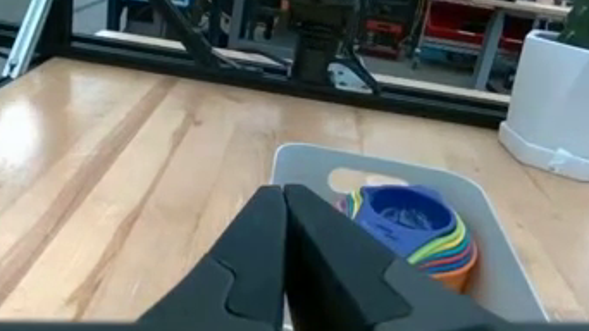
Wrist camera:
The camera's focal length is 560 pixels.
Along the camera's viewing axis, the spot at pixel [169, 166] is 50.0 cm out.
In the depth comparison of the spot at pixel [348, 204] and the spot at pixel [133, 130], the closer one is the spot at pixel [348, 204].
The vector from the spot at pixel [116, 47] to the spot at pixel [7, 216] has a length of 43.1 cm.
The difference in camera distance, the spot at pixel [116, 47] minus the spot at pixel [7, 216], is 37.5 cm.
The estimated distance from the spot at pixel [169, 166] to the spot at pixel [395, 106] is 35.3 cm.
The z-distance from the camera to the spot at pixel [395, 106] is 74.4 cm.
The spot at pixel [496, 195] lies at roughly 57.0 cm from the camera.
